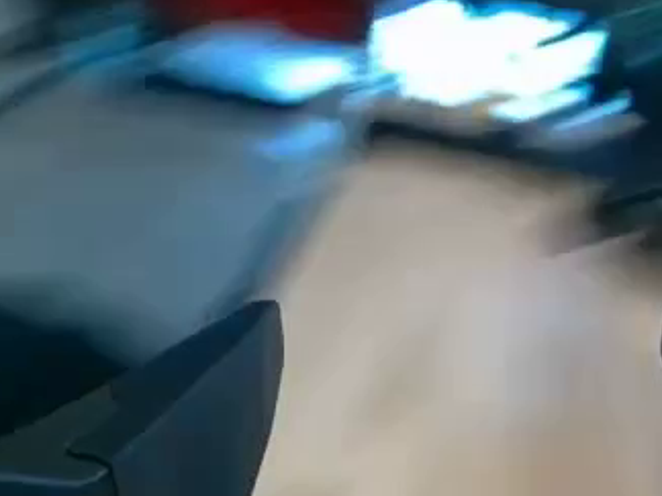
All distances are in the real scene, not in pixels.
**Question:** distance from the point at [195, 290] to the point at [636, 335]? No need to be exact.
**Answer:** 1.37m

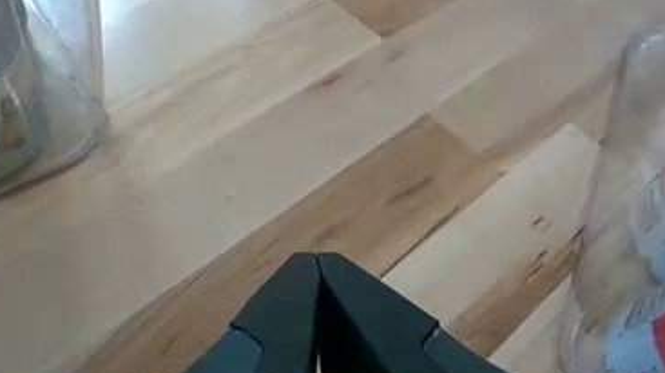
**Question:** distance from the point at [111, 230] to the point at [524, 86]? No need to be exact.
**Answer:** 0.20m

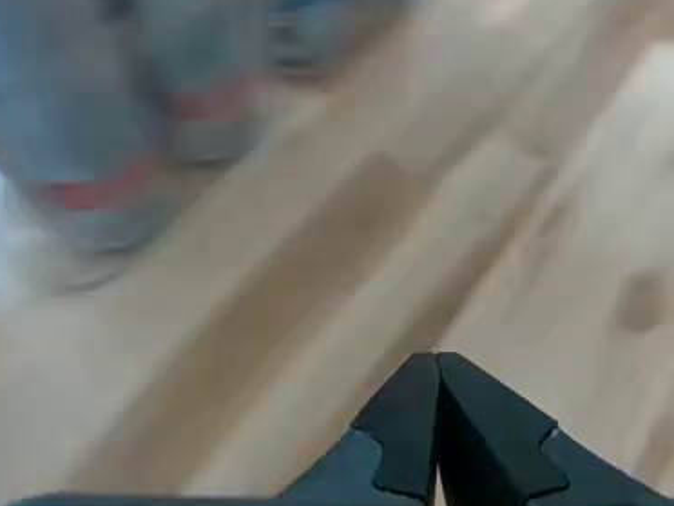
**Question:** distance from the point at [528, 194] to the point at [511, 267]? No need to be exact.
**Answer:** 0.05m

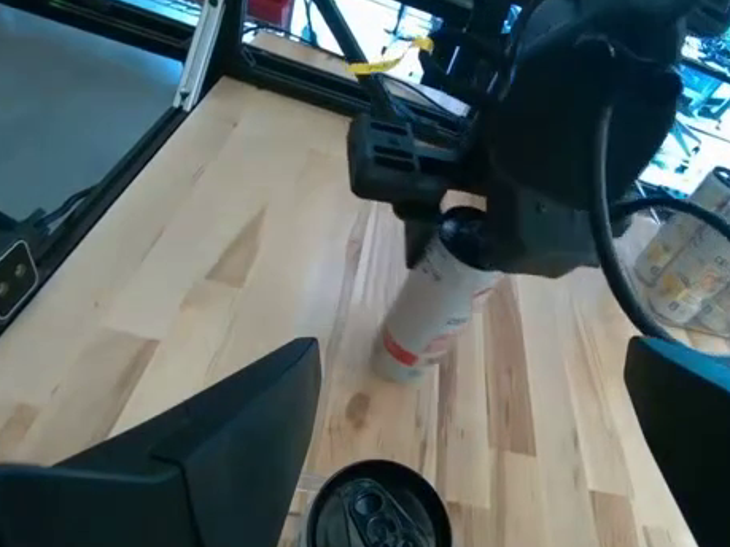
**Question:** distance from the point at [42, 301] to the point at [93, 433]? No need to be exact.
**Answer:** 0.12m

